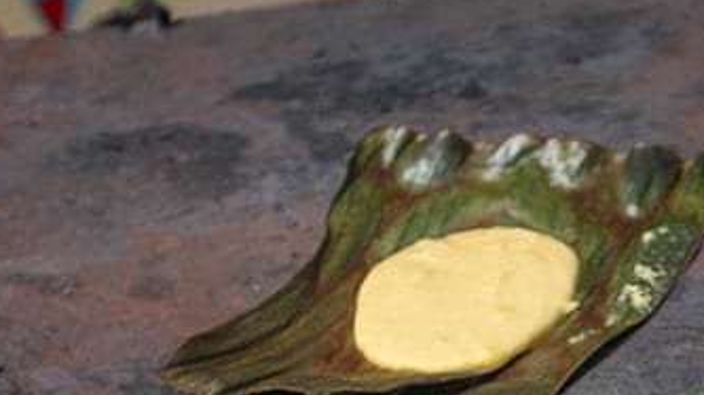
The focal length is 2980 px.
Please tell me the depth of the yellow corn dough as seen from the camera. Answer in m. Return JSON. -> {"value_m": 1.37}
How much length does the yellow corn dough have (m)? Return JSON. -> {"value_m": 0.11}
